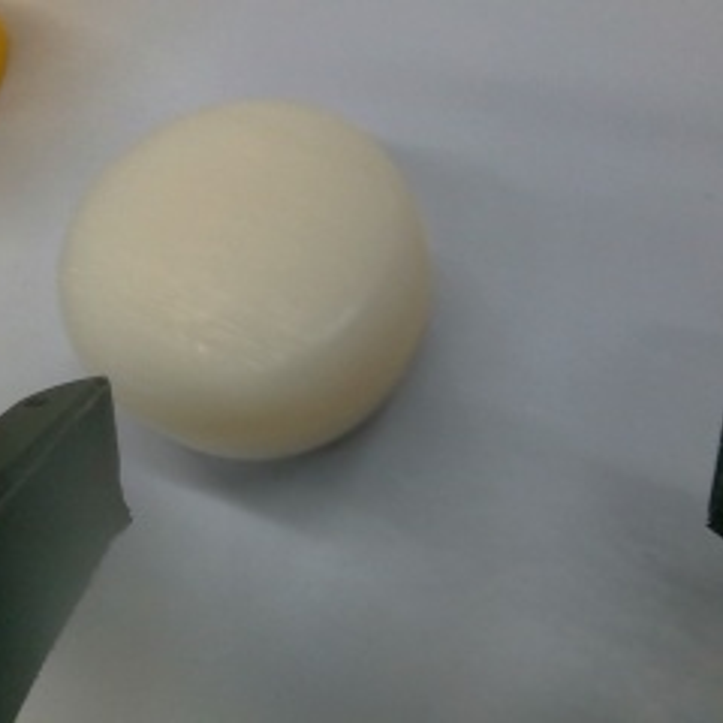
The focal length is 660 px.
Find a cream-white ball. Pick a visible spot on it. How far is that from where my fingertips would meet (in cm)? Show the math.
Where the fingertips would meet: at (406, 399), depth ≈ 11.2 cm
Cream-white ball: at (245, 278), depth ≈ 10.9 cm
Ahead = object depth − fingertip depth = 10.9 − 11.2 = -0.3 cm
Right of the fingertips ≈ -2.7 cm
Down from the fingertips ≈ -2.0 cm
Total distance = √(ahead² + right² + down²) = √((-0.3)² + (-2.7)² + (-2.0)²) = 3.4 cm
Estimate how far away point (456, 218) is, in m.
0.15
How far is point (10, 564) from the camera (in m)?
0.07
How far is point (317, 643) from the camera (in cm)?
12.1
